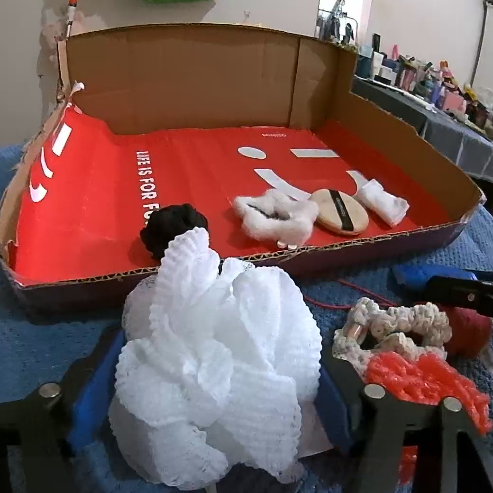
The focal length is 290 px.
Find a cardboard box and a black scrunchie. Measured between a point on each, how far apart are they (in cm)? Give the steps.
Cardboard box: at (177, 76), depth: about 29.0 cm
Black scrunchie: at (169, 221), depth: about 16.5 cm
Offset across the image: about 18.8 cm
Depth offset = 29.0 - 16.5 = 12.5 cm
Straight-line distance = sqrt(offset across the image^2 + depth offset^2) = sqrt(18.8^2 + 12.5^2) = 22.6 cm
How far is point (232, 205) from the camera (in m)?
0.23
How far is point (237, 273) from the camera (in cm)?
9.2
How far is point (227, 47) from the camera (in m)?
0.28
